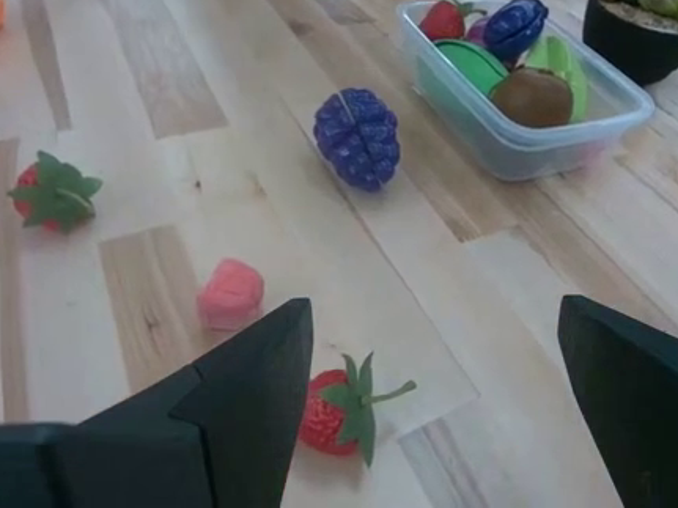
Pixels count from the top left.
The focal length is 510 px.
Query: So in this frame, is the gripper off to the right or the left of the heaped tub @ [521, 153]?
a) right
b) left
Result: b) left
Query: If the fingertips moved straight toward the purple fruit @ [357, 121] and could travel 12 centimetres, would they fall short of it?
a) No
b) Yes
Result: b) Yes
Query: Which way must the purple fruit @ [357, 121] move to reach the round brown toy fruit @ [532, 96], left or right?
a) right
b) left
Result: a) right
Query: Is the end effector's horizontal position to the right of the strawberry @ [52, 192]?
a) Yes
b) No
Result: a) Yes
Query: In this photo, which way must the round brown toy fruit @ [532, 96] travel vertically to reach the strawberry @ [52, 192]: up or down?
a) down
b) up
Result: a) down
